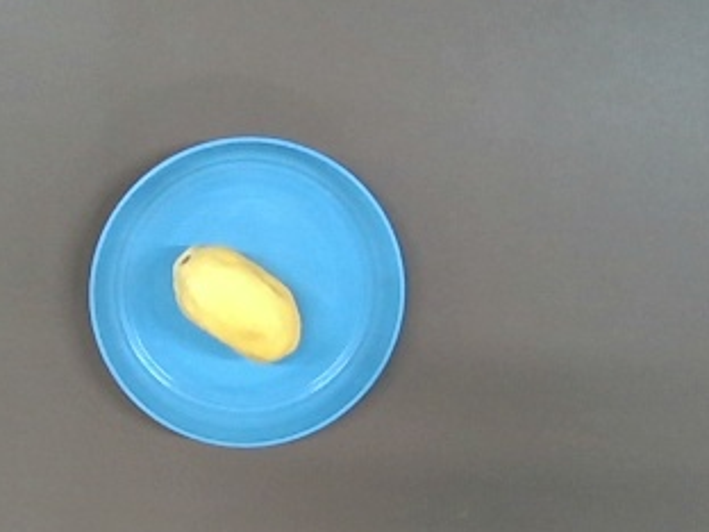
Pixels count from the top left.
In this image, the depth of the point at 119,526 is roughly 0.582 metres.
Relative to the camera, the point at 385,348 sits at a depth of 0.575 metres.
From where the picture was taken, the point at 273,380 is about 0.573 metres away.
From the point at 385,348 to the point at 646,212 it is 0.199 metres.
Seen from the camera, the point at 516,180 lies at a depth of 0.594 metres.
